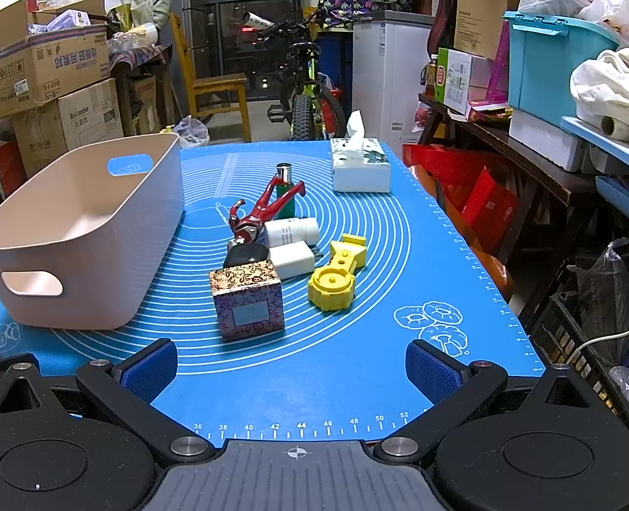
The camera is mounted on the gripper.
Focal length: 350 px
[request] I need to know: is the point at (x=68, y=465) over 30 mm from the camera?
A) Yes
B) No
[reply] A)
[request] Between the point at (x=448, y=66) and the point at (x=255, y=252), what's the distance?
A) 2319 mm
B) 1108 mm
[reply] B)
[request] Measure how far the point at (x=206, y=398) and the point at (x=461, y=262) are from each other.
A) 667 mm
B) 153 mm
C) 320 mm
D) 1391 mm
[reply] C)
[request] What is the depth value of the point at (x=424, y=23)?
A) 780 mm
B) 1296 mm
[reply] B)
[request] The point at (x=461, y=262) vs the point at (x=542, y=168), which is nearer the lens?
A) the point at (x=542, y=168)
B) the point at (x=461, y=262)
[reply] B)
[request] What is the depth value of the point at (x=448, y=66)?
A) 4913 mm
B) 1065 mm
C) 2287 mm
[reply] B)
